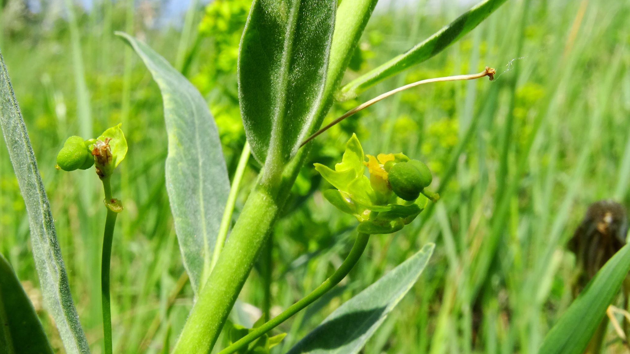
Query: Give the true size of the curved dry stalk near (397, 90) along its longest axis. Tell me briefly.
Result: At its longest, the curved dry stalk near (397, 90) measures roughly 22 mm.
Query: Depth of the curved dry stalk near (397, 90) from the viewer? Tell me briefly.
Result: Looking through the camera, the curved dry stalk near (397, 90) is about 91 mm away.
